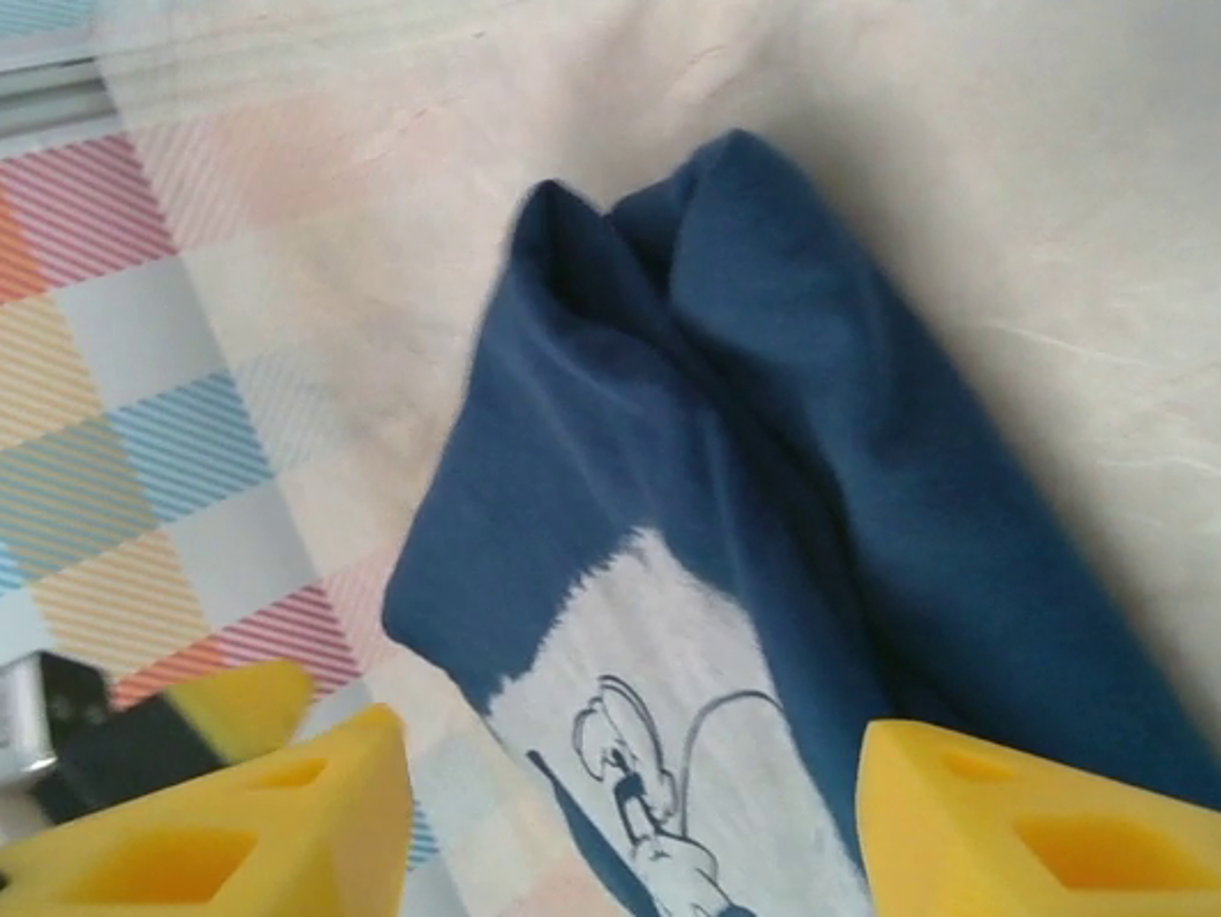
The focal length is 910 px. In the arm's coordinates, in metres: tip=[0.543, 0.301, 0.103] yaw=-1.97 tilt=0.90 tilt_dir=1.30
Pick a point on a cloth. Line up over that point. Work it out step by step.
Cloth: pixel (828, 519)
Going straight down, the gripper lands at: (1013, 500)
Error right in the image: about -0.025 m
Error up in the image: about -0.014 m
Image right, in the arm's axes = (cos(yaw), sin(yaw)) = (cos(-1.97), sin(-1.97)) = (-0.389, -0.921)
Image up, in the arm's axes = (-sin(yaw), cos(yaw)) = (0.921, -0.389)
Move = error right * image right + error up * image up = -0.025 * (-0.389, -0.921) + (-0.014) * (0.921, -0.389) = (-0.003, 0.028) m
Target = tip + move = (0.543, 0.301) + (-0.003, 0.028) = (0.540, 0.329) m
Distance to move = sqrt((-0.003)^2 + 0.028^2) = 0.028 m
Lined up already (within 0.02 m)? 0.028 >= 0.02, so no
